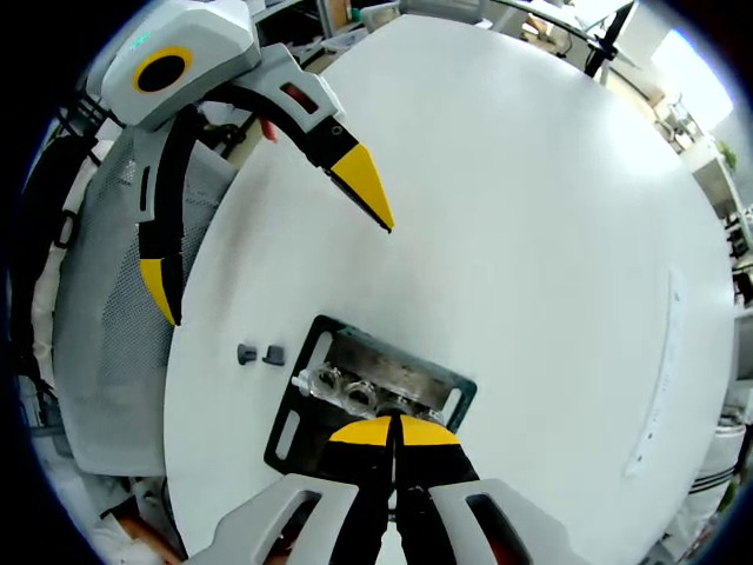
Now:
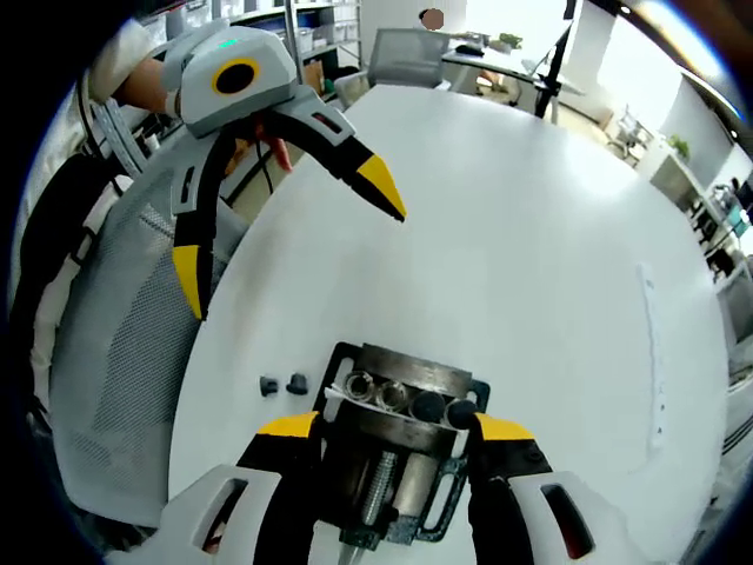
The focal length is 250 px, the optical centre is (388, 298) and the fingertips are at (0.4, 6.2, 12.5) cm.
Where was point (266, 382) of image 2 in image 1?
[244, 351]
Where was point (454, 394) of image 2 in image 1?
[429, 404]
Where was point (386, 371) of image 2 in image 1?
[359, 367]
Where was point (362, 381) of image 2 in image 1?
[331, 377]
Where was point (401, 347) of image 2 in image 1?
[389, 333]
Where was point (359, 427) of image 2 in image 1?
[320, 419]
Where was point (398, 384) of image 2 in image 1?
[368, 385]
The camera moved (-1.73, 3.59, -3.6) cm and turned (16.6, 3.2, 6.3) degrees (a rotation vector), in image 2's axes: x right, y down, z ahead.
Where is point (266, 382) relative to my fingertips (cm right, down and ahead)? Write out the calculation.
In image 1: (244, 351)
Lens distortion: large, but it mostly cancels out here
With the camera's turn undone = (244, 351) rotated by (-16.6, -3.2, -6.3) degrees = (217, 458)
Parallax in y = 458 − 382 = 76 px
Pixels from centre = 458 − 298 = 160 px
Depth = (focal length × move down − pixels from centre × move ahead) / parallax = (250 × 3.59 − 160 × (-3.6)) / 76 = (897.5 − (-576)) / 76 = 1473.5 / 76 = 19.4 cm
Right of the camera ≈ -10.9 cm
Down from the camera ≈ 7.4 cm
Offset = (right, down, depth) − fingertips = (-10.9, 7.4, 19.4) − (0.4, 6.2, 12.5) = (-11.3, 1.2, 6.9) cm
Between the fingers? no
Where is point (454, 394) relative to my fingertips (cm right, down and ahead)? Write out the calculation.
In image 1: (429, 404)
Lens distortion: small
With the camera's turn undone = (429, 404) rotated by (-16.6, -3.2, -6.3) degrees = (439, 497)
Parallax in y = 497 − 394 = 103 px
Pixels from centre = 497 − 298 = 199 px
Depth = (focal length × move down − pixels from centre × move ahead) / parallax = (250 × 3.59 − 199 × (-3.6)) / 103 = (897.5 − (-716.4)) / 103 = 1613.9 / 103 = 15.7 cm
Right of the camera ≈ 4.4 cm
Down from the camera ≈ 6.5 cm
Offset = (right, down, depth) − fingertips = (4.4, 6.5, 15.7) − (0.4, 6.2, 12.5) = (4.0, 0.3, 3.2) cm
Between the fingers? no
